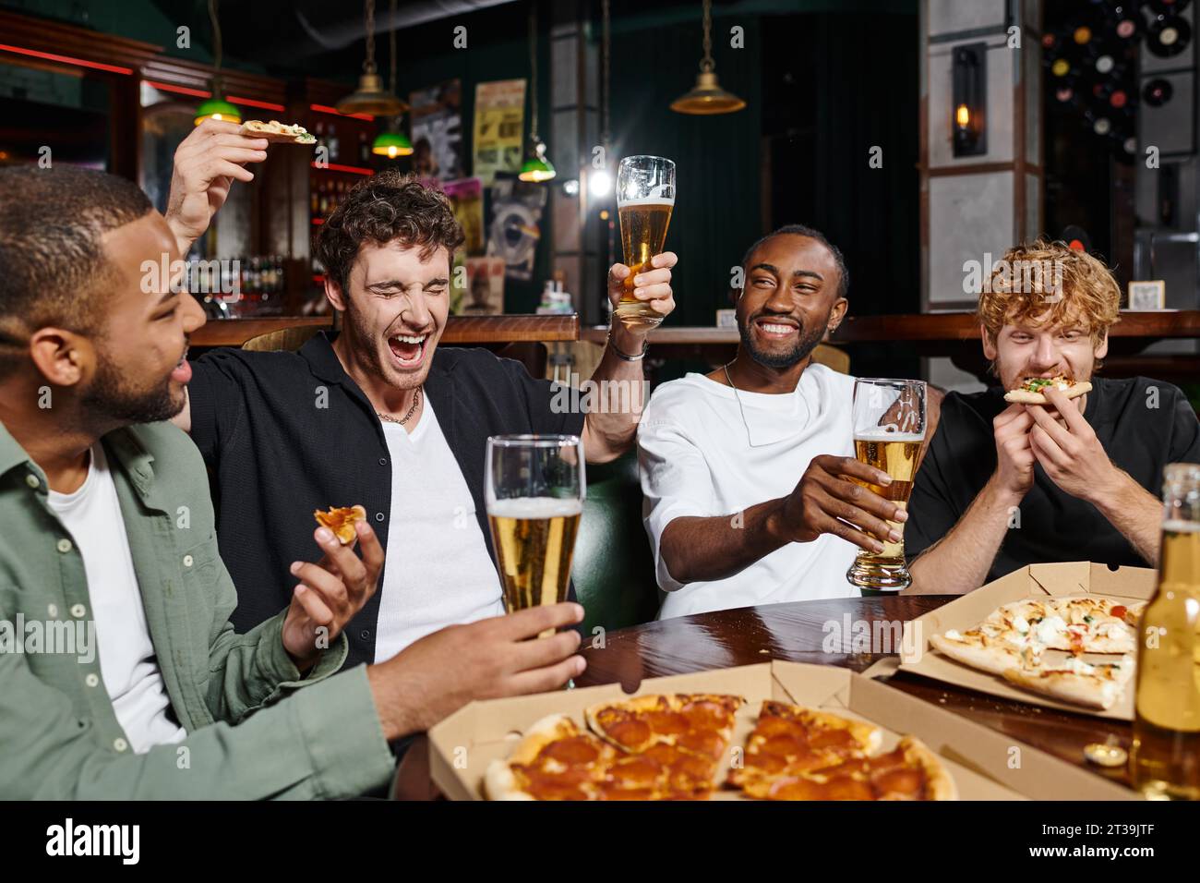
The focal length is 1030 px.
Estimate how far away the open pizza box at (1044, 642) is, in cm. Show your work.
Endpoints: (905, 627), (1135, 665)
True size ≈ 32.0 cm
Size in pixels = √((1135 − 905)² + (665 − 627)²) = 233 px
Depth = focal length × true size / size in pixels = 1030 × 32.0 / 233 = 141.5 cm
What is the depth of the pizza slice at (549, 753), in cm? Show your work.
Endpoints: (489, 765), (612, 764)
True size ≈ 10.7 cm
Size in pixels = √((612 − 489)² + (765 − 764)²) = 123 px
Depth = focal length × true size / size in pixels = 1030 × 10.7 / 123 = 89.6 cm
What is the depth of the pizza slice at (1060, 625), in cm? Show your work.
Endpoints: (980, 626), (1137, 626)
True size ≈ 20.2 cm
Size in pixels = 1137 − 980 = 157 px
Depth = focal length × true size / size in pixels = 1030 × 20.2 / 157 = 132.5 cm
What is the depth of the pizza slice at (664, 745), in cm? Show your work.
Endpoints: (586, 722), (736, 722)
True size ≈ 14.3 cm
Size in pixels = 736 − 586 = 150 px
Depth = focal length × true size / size in pixels = 1030 × 14.3 / 150 = 98.2 cm
